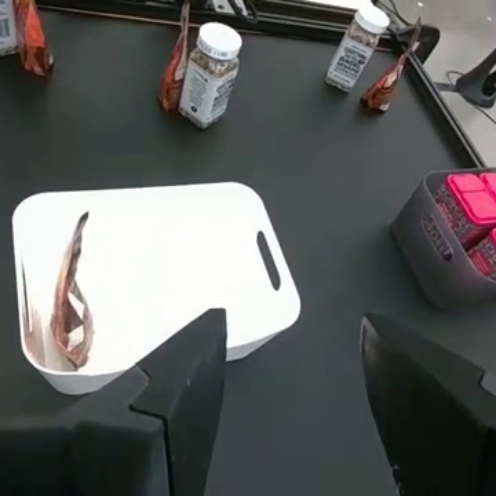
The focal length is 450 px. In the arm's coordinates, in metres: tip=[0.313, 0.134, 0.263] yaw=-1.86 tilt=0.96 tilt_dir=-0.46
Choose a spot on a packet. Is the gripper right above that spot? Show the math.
Packet: pixel (175, 70)
Going straight down, the gripper lands at: (186, 469)
Gap right in the picture ≈ -0.051 m
Gap up in the picture ≈ 0.381 m
Picture right, in the arm's axes = (cos(yaw), sin(yaw)) = (cos(-1.86), sin(-1.86)) = (-0.285, -0.958)
Picture up, in the arm's axes = (-sin(yaw), cos(yaw)) = (0.958, -0.285)
Move = gap right * picture right + gap up * picture up = -0.051 * (-0.285, -0.958) + 0.381 * (0.958, -0.285) = (0.380, -0.060) m
New position = tip + move = (0.313, 0.134) + (0.380, -0.060) = (0.693, 0.074) m
Length of the move = sqrt(0.380^2 + (-0.060)^2) = 0.385 m
Lined up (within 0.02 m)? 0.385 >= 0.02, so no
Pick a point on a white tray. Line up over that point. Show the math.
White tray: pixel (172, 263)
Going straight down, the gripper lands at: (186, 469)
Gap right in the picture ≈ -0.028 m
Gap up in the picture ≈ 0.164 m
Picture right, in the arm's axes = (cos(yaw), sin(yaw)) = (cos(-1.86), sin(-1.86)) = (-0.285, -0.958)
Picture up, in the arm's axes = (-sin(yaw), cos(yaw)) = (0.958, -0.285)
Move = gap right * picture right + gap up * picture up = -0.028 * (-0.285, -0.958) + 0.164 * (0.958, -0.285) = (0.165, -0.020) m
New position = tip + move = (0.313, 0.134) + (0.165, -0.020) = (0.478, 0.114) m
Length of the move = sqrt(0.165^2 + (-0.020)^2) = 0.166 m
Lined up before moving (within 0.02 m)? 0.166 >= 0.02, so no
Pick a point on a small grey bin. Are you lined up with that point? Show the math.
Small grey bin: pixel (453, 283)
Going straight down, the gripper lands at: (186, 469)
Gap right in the picture ≈ 0.255 m
Gap up in the picture ≈ 0.176 m
Picture right, in the arm's axes = (cos(yaw), sin(yaw)) = (cos(-1.86), sin(-1.86)) = (-0.285, -0.958)
Picture up, in the arm's axes = (-sin(yaw), cos(yaw)) = (0.958, -0.285)
Move = gap right * picture right + gap up * picture up = 0.255 * (-0.285, -0.958) + 0.176 * (0.958, -0.285) = (0.096, -0.294) m
New position = tip + move = (0.313, 0.134) + (0.096, -0.294) = (0.409, -0.160) m
Length of the move = sqrt(0.096^2 + (-0.294)^2) = 0.309 m
Lined up (within 0.02 m)? 0.309 >= 0.02, so no
